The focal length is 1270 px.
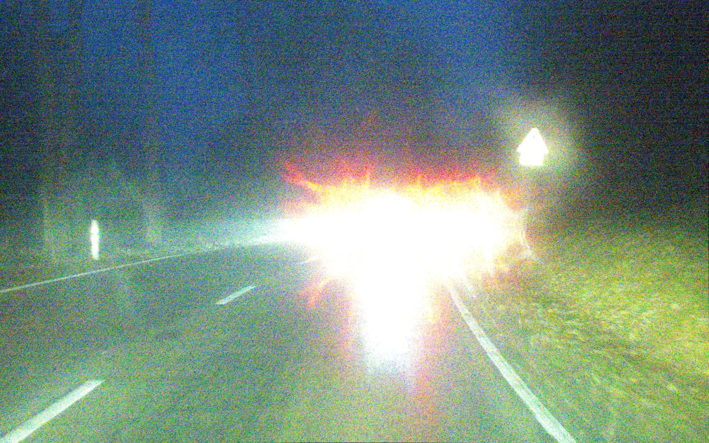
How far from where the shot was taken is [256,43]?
67073mm

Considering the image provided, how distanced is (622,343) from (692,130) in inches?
645

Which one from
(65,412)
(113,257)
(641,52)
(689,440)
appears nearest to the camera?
(689,440)

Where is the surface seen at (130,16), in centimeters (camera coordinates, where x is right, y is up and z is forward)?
(-854, 766, 4873)

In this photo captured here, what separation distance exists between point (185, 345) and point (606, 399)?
518 centimetres

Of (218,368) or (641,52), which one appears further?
(641,52)

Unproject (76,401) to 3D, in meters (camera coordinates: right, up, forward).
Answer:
(-2.01, -1.34, 9.23)

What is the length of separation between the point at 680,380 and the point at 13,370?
5.61 m

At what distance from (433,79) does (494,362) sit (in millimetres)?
23101

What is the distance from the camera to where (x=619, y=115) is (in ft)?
112

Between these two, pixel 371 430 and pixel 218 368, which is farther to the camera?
pixel 218 368

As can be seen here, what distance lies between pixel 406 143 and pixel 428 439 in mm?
17709

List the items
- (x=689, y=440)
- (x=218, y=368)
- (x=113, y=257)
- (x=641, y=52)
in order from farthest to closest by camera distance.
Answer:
(x=641, y=52)
(x=113, y=257)
(x=218, y=368)
(x=689, y=440)

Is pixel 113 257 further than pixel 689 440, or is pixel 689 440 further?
pixel 113 257

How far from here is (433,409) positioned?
9.38 metres

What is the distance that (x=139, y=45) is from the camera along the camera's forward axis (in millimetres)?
48973

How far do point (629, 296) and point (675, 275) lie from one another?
70 cm

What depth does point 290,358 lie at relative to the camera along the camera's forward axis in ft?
39.9

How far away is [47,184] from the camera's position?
41453 millimetres

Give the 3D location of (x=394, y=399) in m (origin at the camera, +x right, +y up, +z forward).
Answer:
(0.33, -1.40, 9.78)

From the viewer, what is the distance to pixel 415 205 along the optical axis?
25.7 meters

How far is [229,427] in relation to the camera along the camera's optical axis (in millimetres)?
8501

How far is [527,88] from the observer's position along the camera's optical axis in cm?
3440
